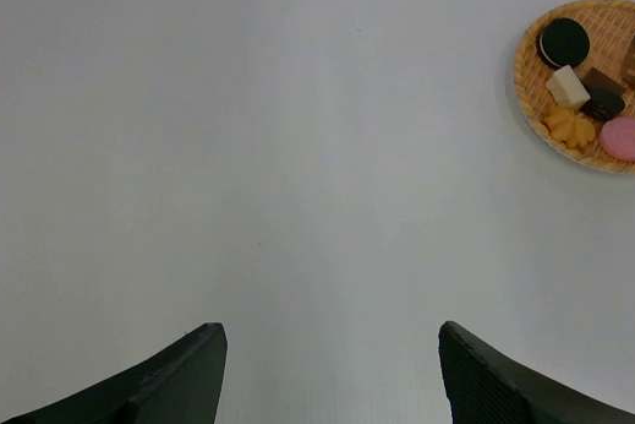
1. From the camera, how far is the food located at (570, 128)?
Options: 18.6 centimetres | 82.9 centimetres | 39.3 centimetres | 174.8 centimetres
39.3 centimetres
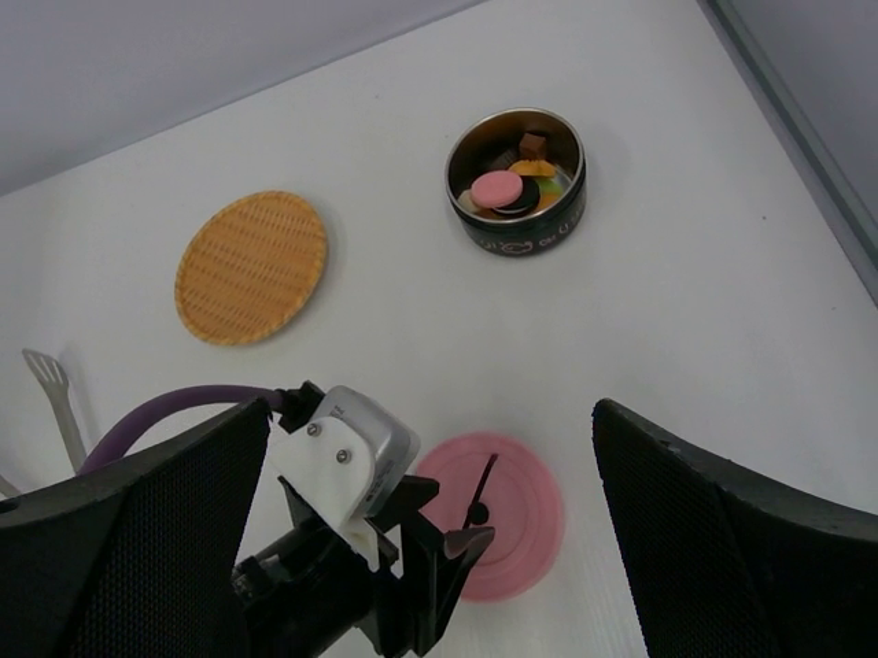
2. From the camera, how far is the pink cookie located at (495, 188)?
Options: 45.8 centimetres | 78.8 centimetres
45.8 centimetres
